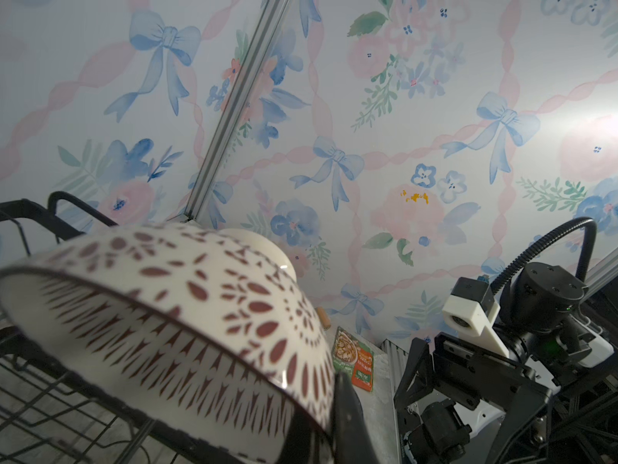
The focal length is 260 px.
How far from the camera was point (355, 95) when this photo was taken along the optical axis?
639 mm

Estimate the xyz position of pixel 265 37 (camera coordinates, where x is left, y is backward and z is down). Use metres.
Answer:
(0.100, -0.624, -0.426)

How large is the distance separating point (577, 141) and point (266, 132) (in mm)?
758

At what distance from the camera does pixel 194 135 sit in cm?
64.1

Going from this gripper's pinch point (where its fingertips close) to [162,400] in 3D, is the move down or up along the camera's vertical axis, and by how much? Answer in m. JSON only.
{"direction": "down", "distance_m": 0.021}

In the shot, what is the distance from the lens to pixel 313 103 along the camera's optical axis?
66.7cm

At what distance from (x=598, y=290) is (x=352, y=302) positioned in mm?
743

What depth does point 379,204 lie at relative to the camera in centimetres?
70.9

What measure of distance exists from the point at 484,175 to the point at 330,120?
16.23 inches

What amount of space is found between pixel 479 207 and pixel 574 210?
0.230 meters

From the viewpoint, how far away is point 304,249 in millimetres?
803

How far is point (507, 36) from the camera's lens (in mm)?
532

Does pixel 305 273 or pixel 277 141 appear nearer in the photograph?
pixel 277 141

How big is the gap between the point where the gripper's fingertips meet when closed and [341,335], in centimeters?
68.5

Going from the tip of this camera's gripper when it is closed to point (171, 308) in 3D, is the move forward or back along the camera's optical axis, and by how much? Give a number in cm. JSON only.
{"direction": "back", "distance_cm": 3.8}

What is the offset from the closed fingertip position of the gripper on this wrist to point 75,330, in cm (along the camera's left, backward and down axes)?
(10.0, -1.6, -1.5)

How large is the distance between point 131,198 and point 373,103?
0.578m

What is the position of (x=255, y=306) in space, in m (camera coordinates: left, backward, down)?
(0.014, -0.069, 0.018)

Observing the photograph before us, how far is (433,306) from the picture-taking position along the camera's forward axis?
30.70 inches

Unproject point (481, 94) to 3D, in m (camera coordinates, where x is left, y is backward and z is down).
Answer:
(-0.400, -0.575, -0.297)

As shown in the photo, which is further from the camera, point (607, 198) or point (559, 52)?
point (607, 198)

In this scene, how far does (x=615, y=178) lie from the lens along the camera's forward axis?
1.884ft

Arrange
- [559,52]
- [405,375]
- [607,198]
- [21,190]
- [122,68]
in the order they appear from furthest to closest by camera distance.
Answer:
1. [607,198]
2. [559,52]
3. [122,68]
4. [21,190]
5. [405,375]

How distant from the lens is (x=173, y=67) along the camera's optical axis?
18.73 inches

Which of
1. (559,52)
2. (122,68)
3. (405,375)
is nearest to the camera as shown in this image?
(405,375)
